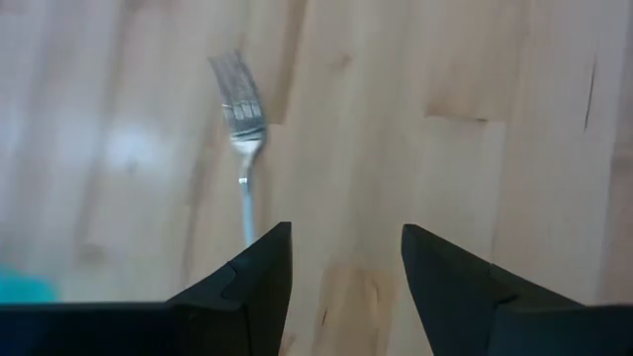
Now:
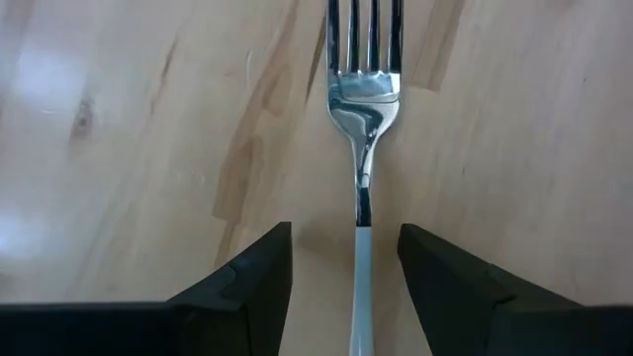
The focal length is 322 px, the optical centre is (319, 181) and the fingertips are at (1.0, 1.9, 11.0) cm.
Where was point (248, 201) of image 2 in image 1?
[200, 194]
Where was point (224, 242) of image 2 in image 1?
[190, 219]
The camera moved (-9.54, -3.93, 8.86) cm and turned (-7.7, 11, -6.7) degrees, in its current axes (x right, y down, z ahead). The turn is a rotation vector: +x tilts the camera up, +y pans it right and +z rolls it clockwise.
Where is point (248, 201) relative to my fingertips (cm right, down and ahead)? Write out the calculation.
Same point in image 1: (200, 194)
Lens distortion: small
Without the rotation = (200, 194) rotated by (7.7, -11, 6.7) degrees = (124, 130)
Shift in x = 124 - 248 = -124 px
Pixels from centre = 124 - 319 = -195 px
Depth = (focal length · move right - pixels from centre · move ahead) / shift = (322 · (-9.54) - (-195) · 8.86) / (-124) = (-3071.88 - (-1727.7)) / (-124) = -1344.18 / (-124) = 10.8 cm
Right of the camera = (x - centre x) · depth / focal length = (248 - 319) · 10.8 / 322 = -2.4 cm
Down from the camera = (y - centre y) · depth / focal length = (201 - 181) · 10.8 / 322 = 0.7 cm
From the fingertips = (right, down, depth) - fingertips = (-2.4, 0.7, 10.8) - (1.0, 1.9, 11.0) = (-3.4, -1.2, -0.2) cm
Is that point where the fingertips would close? maybe
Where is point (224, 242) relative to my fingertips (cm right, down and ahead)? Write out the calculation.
Same point in image 1: (190, 219)
Lens distortion: small
Without the rotation = (190, 219) rotated by (7.7, -11, 6.7) degrees = (111, 157)
Shift in x = 111 - 224 = -113 px
Pixels from centre = 111 - 319 = -208 px
Depth = (focal length · move right - pixels from centre · move ahead) / shift = (322 · (-9.54) - (-208) · 8.86) / (-113) = (-3071.88 - (-1842.88)) / (-113) = -1229 / (-113) = 10.9 cm
Right of the camera = (x - centre x) · depth / focal length = (224 - 319) · 10.9 / 322 = -3.2 cm
Down from the camera = (y - centre y) · depth / focal length = (242 - 181) · 10.9 / 322 = 2.1 cm
From the fingertips = (right, down, depth) - fingertips = (-3.2, 2.1, 10.9) - (1.0, 1.9, 11.0) = (-4.2, 0.2, -0.1) cm
Is that point where the fingertips would close? maybe
